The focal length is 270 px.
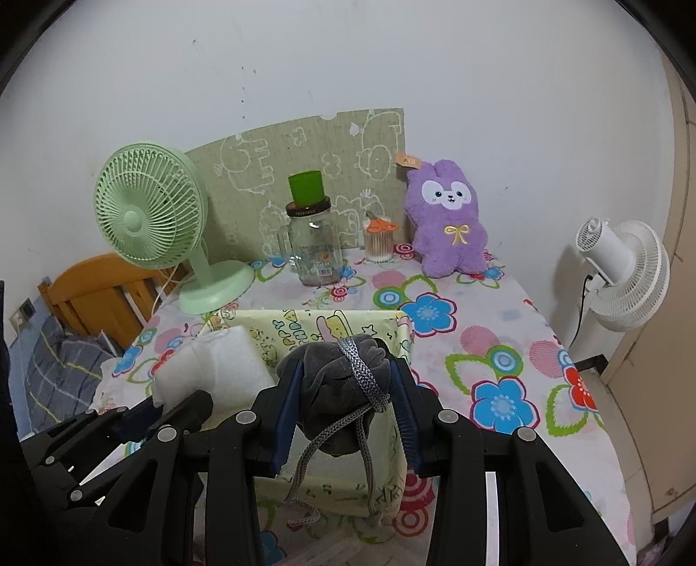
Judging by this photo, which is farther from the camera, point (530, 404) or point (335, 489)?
point (530, 404)

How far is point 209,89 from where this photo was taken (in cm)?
36.2

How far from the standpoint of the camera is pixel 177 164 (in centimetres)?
27.6

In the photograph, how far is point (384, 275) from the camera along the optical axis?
0.462m

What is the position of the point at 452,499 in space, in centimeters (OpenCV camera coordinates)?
(2.4, 4.5, 4.4)

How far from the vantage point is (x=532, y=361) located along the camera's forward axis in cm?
26.4

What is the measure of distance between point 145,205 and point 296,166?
0.295 metres

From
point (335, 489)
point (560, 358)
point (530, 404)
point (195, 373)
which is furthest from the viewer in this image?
point (560, 358)

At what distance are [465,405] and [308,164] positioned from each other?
47.8cm

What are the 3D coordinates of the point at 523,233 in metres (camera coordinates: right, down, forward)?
(0.429, -0.157, 0.534)

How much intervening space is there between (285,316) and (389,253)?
11.96 inches

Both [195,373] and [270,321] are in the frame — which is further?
[270,321]

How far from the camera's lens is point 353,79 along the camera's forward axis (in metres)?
0.370

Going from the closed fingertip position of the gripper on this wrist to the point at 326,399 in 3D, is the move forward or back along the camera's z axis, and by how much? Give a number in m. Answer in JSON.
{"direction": "back", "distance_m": 0.020}

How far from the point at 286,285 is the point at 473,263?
1.088ft

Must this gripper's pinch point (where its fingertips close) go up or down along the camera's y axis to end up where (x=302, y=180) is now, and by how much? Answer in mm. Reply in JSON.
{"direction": "up", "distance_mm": 212}

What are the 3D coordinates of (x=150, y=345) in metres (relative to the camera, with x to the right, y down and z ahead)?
(-0.353, 0.084, 0.385)

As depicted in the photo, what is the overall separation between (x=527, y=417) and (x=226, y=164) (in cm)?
64.2

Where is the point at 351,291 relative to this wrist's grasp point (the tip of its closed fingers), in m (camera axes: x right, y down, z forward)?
(0.008, -0.048, 0.304)

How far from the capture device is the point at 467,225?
40.3cm

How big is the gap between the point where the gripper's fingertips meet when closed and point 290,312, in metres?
0.130

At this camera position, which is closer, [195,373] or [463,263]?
[195,373]

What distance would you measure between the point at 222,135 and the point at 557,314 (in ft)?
3.440

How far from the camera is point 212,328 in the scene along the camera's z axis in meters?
0.248

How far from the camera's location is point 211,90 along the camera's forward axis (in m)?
0.363

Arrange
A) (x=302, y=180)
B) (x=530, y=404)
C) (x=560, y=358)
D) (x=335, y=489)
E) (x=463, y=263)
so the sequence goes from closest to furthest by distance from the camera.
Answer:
(x=335, y=489)
(x=530, y=404)
(x=560, y=358)
(x=302, y=180)
(x=463, y=263)

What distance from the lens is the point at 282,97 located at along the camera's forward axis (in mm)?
389
